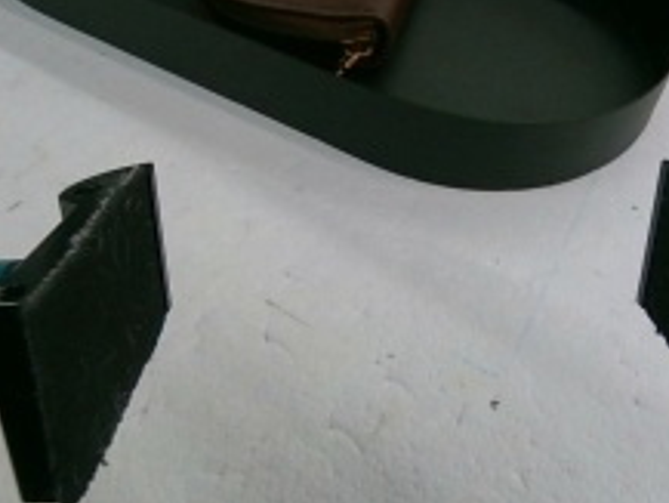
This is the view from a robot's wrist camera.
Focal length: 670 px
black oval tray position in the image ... 562,69
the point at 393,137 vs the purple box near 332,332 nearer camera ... not in view
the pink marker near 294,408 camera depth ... pink marker not visible
